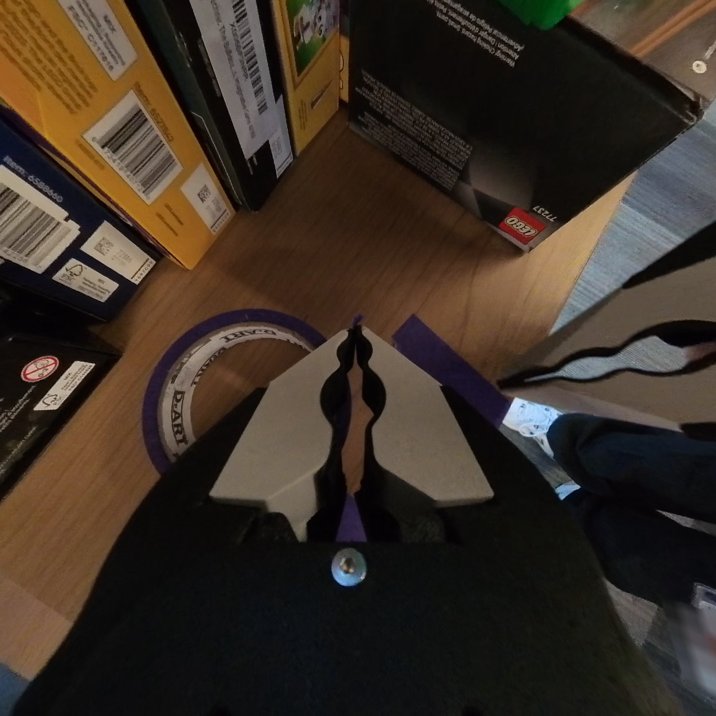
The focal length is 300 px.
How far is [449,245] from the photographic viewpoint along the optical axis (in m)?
0.185

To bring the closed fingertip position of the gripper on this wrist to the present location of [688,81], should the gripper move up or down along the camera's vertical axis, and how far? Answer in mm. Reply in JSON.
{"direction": "up", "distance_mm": 72}

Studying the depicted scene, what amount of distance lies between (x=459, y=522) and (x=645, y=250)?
1319mm

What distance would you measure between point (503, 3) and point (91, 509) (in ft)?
0.868

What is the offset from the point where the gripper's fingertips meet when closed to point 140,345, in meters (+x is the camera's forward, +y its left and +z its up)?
(0.011, 0.118, -0.008)

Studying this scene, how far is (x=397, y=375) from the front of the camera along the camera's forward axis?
0.101 m

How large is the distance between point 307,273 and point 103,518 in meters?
0.165

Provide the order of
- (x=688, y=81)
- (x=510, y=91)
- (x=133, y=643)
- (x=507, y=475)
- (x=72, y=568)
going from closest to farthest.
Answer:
(x=133, y=643) → (x=507, y=475) → (x=688, y=81) → (x=510, y=91) → (x=72, y=568)

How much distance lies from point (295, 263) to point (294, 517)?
5.67 inches

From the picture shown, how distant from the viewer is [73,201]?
4.53 inches

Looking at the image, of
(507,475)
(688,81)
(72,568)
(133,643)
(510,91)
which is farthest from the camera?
(72,568)

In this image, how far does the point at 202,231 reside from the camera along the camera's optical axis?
16.0 cm

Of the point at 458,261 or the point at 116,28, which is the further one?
the point at 458,261

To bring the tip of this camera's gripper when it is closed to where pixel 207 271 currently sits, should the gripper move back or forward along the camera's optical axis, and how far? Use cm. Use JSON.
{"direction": "forward", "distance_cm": 2.0}

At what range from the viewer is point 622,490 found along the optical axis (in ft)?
1.973

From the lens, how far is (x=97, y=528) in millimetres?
150

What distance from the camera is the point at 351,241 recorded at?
0.595ft

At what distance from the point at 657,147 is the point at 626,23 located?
4.0cm

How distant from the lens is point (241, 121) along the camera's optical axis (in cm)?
13.0

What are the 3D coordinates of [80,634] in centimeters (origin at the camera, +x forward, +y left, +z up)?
(4.6, 4.3, -4.3)

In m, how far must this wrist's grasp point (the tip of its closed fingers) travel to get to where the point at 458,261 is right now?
0.083

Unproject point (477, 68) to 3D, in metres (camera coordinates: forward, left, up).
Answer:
(0.121, -0.048, 0.117)

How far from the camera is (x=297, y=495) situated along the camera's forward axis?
68 mm

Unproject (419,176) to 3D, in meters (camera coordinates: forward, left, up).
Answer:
(0.188, -0.039, 0.113)

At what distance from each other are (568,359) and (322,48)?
19.2cm

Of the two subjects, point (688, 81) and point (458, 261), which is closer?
point (688, 81)

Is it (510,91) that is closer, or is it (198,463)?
(198,463)
